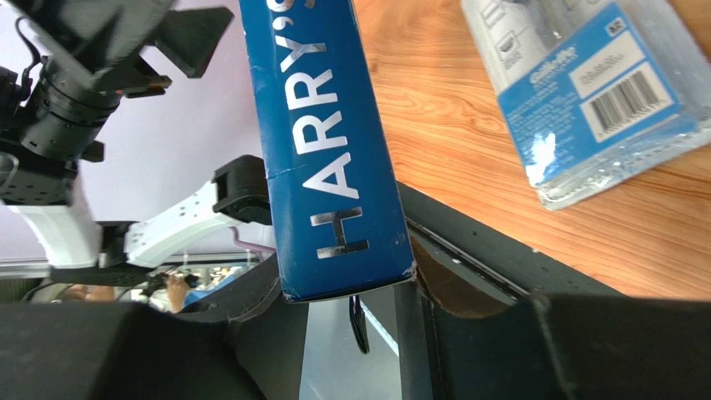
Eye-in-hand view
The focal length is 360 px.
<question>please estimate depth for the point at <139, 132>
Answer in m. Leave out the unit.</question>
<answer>0.697</answer>
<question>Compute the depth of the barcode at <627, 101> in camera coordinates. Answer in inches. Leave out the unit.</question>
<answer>6.8</answer>
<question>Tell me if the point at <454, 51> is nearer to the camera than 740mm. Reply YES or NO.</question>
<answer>YES</answer>
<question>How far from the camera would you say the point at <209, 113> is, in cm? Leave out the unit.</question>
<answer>74.3</answer>
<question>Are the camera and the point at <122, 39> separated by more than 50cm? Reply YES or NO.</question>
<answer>NO</answer>
